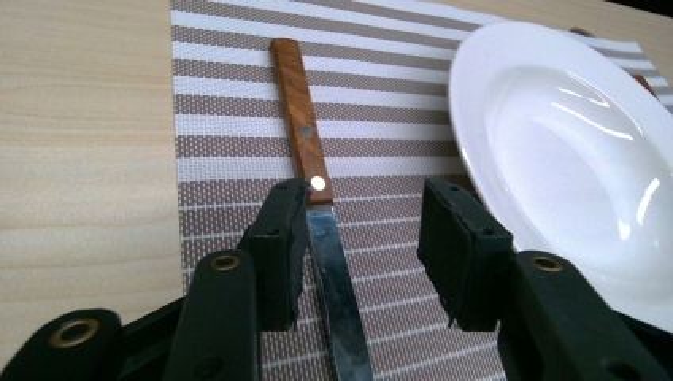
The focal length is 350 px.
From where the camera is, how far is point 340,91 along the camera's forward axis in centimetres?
19.5

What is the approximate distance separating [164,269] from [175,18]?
0.433ft

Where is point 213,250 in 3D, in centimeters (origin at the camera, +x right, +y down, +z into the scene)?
(-4.8, 2.3, 13.5)

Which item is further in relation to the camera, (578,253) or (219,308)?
(578,253)

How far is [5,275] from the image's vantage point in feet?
0.364

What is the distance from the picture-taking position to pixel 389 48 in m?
0.226

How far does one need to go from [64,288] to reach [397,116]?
0.171 m

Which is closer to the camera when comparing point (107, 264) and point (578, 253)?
point (107, 264)

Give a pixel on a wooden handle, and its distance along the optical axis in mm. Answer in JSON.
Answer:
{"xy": [300, 119], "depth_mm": 167}

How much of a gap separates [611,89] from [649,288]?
5.43 inches

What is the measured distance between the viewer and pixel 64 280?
115 mm

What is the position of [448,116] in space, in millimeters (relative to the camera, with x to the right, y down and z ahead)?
(70, -46, 216)

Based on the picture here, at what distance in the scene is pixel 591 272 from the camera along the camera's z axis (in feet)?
0.600

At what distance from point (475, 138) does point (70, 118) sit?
0.586 ft

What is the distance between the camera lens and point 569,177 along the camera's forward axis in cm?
21.7

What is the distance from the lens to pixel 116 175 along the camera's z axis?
13.5 centimetres

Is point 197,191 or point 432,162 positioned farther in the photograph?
point 432,162

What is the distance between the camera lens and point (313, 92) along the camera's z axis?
0.615 feet
